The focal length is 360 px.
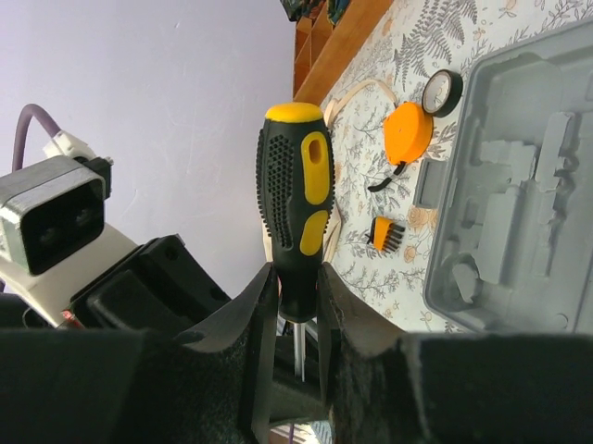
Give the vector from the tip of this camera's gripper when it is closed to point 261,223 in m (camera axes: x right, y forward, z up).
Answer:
(-0.087, 0.689, 0.025)

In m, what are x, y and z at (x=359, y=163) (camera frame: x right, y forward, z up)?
(0.080, 0.493, 0.086)

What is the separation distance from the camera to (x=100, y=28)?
2.287 ft

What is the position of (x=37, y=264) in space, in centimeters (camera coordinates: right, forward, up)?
(-11.6, 15.9, -1.7)

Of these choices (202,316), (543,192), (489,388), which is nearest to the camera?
(489,388)

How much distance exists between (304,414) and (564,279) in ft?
0.553

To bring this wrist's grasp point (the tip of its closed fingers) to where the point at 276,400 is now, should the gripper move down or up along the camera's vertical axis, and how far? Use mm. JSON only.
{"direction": "down", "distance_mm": 62}

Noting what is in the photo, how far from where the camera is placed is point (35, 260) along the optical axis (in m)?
0.157

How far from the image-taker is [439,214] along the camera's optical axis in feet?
0.965

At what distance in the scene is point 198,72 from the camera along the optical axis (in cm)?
76.3

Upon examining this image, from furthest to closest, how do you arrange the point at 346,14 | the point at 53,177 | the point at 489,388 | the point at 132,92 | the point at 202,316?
the point at 132,92 > the point at 346,14 > the point at 202,316 > the point at 53,177 > the point at 489,388

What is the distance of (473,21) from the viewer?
32.0 cm

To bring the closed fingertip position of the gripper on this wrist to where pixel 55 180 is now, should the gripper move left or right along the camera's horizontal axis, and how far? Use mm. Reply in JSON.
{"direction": "left", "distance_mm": 104}

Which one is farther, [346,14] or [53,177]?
[346,14]

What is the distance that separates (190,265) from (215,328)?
0.123m

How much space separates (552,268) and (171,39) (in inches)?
30.87

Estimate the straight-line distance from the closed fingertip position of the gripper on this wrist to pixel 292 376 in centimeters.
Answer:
5.5

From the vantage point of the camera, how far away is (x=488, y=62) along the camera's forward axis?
0.891 feet

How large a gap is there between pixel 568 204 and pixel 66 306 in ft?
0.907

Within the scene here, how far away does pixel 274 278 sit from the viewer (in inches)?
4.92

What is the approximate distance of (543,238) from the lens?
0.727ft

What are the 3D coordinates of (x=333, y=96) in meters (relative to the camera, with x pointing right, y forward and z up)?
(0.057, 0.615, 0.220)

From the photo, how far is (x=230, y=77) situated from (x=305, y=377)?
746 millimetres

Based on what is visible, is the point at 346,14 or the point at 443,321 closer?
the point at 443,321

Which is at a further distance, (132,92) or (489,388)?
(132,92)

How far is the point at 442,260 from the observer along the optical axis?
29.6 centimetres

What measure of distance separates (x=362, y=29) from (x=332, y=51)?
0.057m
